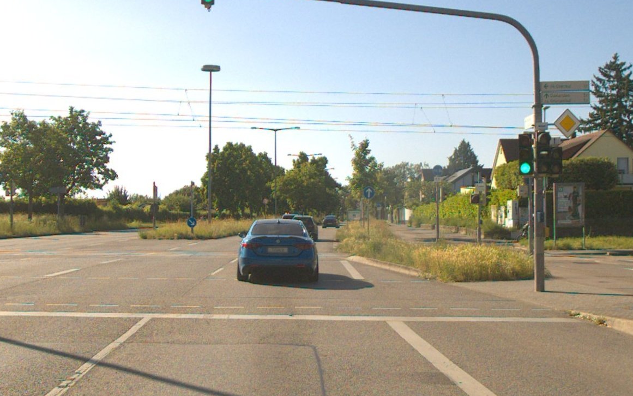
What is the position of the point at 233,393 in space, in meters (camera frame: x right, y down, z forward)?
(-0.70, 1.57, 7.37)

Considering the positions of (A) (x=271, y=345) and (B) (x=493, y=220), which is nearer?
(A) (x=271, y=345)

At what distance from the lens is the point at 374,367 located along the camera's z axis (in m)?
8.83

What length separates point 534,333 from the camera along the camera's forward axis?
11680 millimetres

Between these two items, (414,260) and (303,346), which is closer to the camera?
(303,346)

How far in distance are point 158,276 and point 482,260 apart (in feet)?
25.8

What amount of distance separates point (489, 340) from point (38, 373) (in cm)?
562

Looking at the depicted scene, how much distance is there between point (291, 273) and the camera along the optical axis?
19268mm

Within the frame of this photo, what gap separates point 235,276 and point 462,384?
44.7ft

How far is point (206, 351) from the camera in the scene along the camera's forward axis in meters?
9.65

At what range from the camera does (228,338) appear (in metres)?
10.9

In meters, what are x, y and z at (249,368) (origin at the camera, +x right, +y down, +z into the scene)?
(-0.64, 1.58, 8.50)

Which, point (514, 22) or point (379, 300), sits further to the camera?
point (514, 22)

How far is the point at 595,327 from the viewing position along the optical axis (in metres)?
12.6

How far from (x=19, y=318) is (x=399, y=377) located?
21.0ft

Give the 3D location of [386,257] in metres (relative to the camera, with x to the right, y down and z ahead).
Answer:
(2.16, 1.76, 27.25)

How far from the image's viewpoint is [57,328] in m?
11.4

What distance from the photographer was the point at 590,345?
10.6 m

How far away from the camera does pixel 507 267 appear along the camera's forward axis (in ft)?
71.4

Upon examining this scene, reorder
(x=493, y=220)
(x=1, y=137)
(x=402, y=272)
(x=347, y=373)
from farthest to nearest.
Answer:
(x=1, y=137) → (x=493, y=220) → (x=402, y=272) → (x=347, y=373)

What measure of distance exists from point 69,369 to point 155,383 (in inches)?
44.4

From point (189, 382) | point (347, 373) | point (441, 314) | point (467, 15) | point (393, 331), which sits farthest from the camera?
point (467, 15)

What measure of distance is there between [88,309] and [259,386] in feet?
22.1
